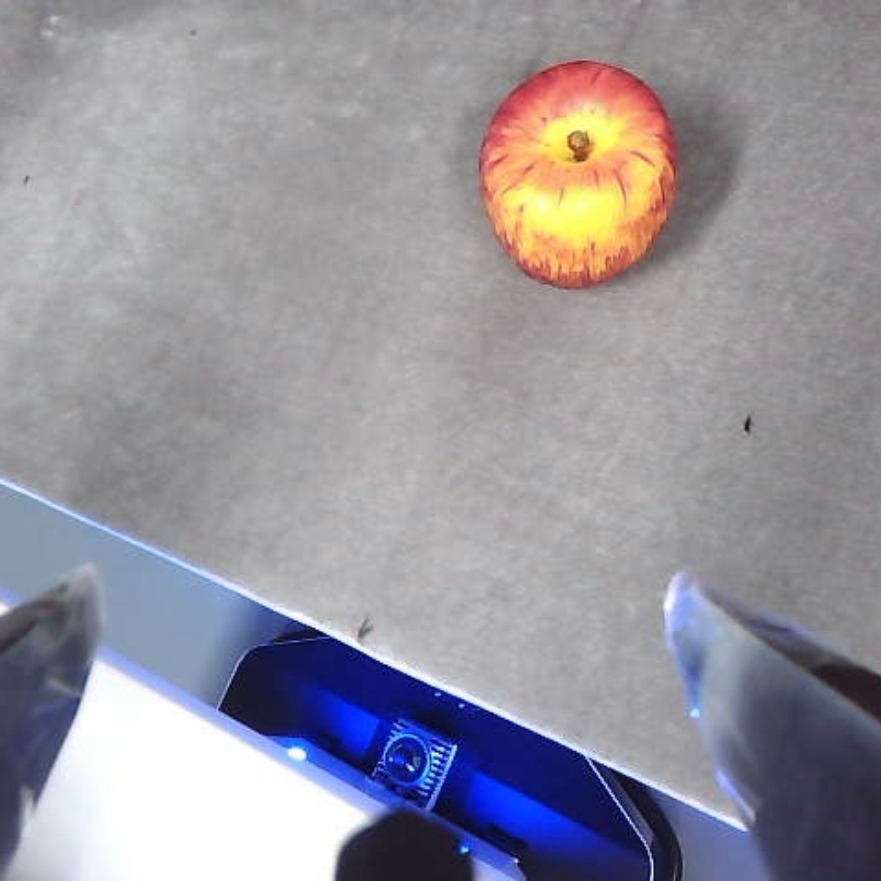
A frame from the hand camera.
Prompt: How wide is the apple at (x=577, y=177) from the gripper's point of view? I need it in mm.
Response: Roughly 67 mm.

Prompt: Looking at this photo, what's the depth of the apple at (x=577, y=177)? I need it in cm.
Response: 27.6 cm or so.

